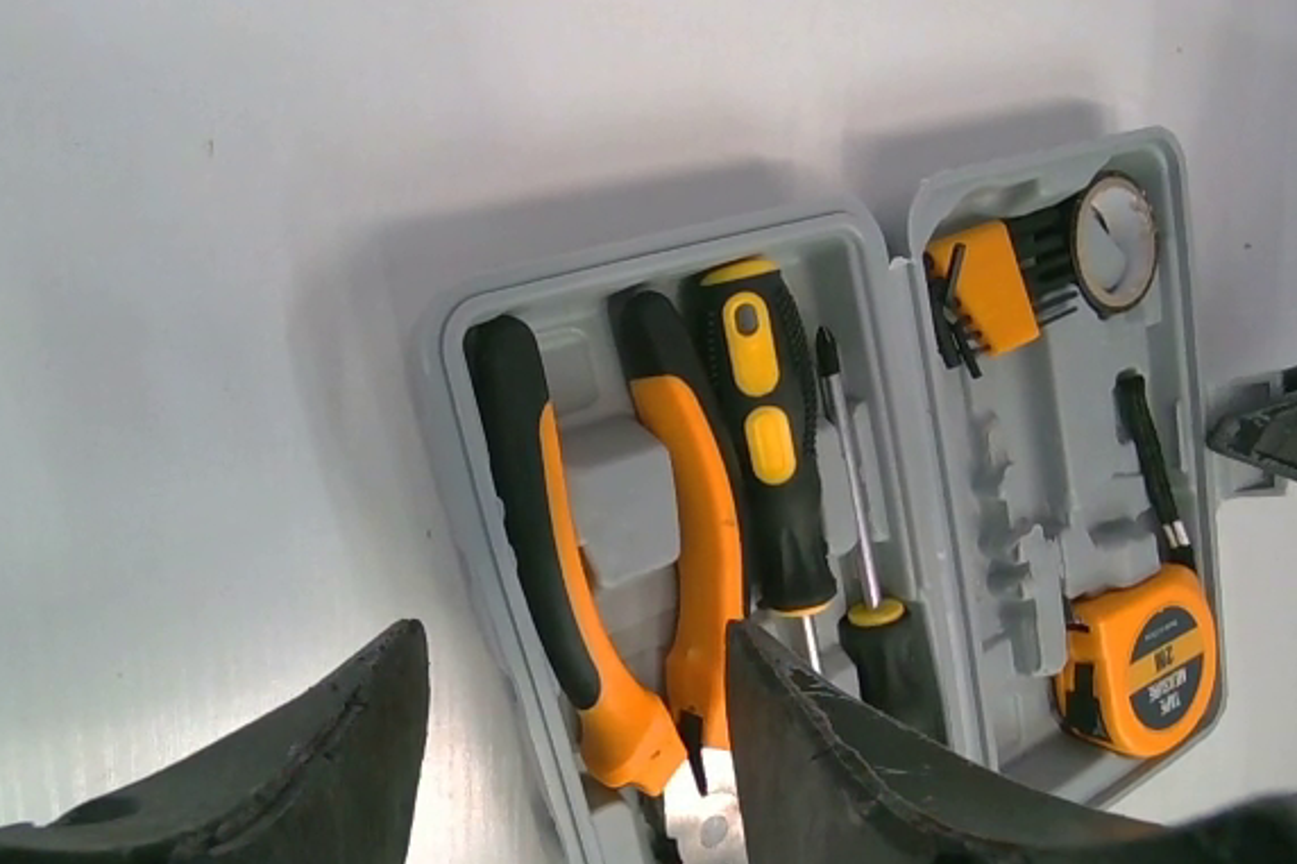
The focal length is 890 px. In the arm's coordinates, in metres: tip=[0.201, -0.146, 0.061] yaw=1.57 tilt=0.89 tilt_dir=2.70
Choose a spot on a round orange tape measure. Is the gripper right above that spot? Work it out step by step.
Round orange tape measure: at (1143, 665)
Where the gripper would land: (502, 614)
Error right in the image ≈ 0.215 m
Error up in the image ≈ -0.036 m
Image right, in the arm's axes = (cos(yaw), sin(yaw)) = (cos(1.57), sin(1.57)) = (0.001, 1.000)
Image up, in the arm's axes = (-sin(yaw), cos(yaw)) = (-1.000, 0.001)
Move = error right × image right + error up × image up = 0.215 × (0.001, 1.000) + (-0.036) × (-1.000, 0.001) = (0.036, 0.215) m
Goal = tip + move = (0.201, -0.146) + (0.036, 0.215) = (0.237, 0.069) m
Distance to move = √(0.036² + 0.215²) = 0.218 m
Lined up (within 0.02 m)? 0.218 ≥ 0.02, so no
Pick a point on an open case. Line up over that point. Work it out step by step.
Open case: at (626, 506)
Where the gripper would land: (502, 614)
Error right in the image ≈ 0.030 m
Error up in the image ≈ 0.021 m
Image right, in the arm's axes = (cos(yaw), sin(yaw)) = (cos(1.57), sin(1.57)) = (0.001, 1.000)
Image up, in the arm's axes = (-sin(yaw), cos(yaw)) = (-1.000, 0.001)
Move = error right × image right + error up × image up = 0.030 × (0.001, 1.000) + 0.021 × (-1.000, 0.001) = (-0.021, 0.030) m
Goal = tip + move = (0.201, -0.146) + (-0.021, 0.030) = (0.180, -0.116) m
Distance to move = √((-0.021)² + 0.030²) = 0.037 m
Lined up before the move (within 0.02 m)? 0.037 ≥ 0.02, so no
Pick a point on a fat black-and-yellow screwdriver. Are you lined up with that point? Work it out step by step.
Fat black-and-yellow screwdriver: at (758, 420)
Where the gripper would land: (502, 614)
Error right in the image ≈ 0.061 m
Error up in the image ≈ 0.039 m
Image right, in the arm's axes = (cos(yaw), sin(yaw)) = (cos(1.57), sin(1.57)) = (0.001, 1.000)
Image up, in the arm's axes = (-sin(yaw), cos(yaw)) = (-1.000, 0.001)
Move = error right × image right + error up × image up = 0.061 × (0.001, 1.000) + 0.039 × (-1.000, 0.001) = (-0.039, 0.061) m
Goal = tip + move = (0.201, -0.146) + (-0.039, 0.061) = (0.162, -0.085) m
Distance to move = √((-0.039)² + 0.061²) = 0.072 m
Lined up (within 0.02 m)? 0.072 ≥ 0.02, so no
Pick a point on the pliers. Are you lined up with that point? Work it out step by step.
Pliers: at (699, 534)
Where the gripper would land: (502, 614)
Error right in the image ≈ 0.048 m
Error up in the image ≈ 0.014 m
Image right, in the arm's axes = (cos(yaw), sin(yaw)) = (cos(1.57), sin(1.57)) = (0.001, 1.000)
Image up, in the arm's axes = (-sin(yaw), cos(yaw)) = (-1.000, 0.001)
Move = error right × image right + error up × image up = 0.048 × (0.001, 1.000) + 0.014 × (-1.000, 0.001) = (-0.014, 0.048) m
Goal = tip + move = (0.201, -0.146) + (-0.014, 0.048) = (0.187, -0.098) m
Distance to move = √((-0.014)² + 0.048²) = 0.050 m
Lined up (within 0.02 m)? 0.050 ≥ 0.02, so no
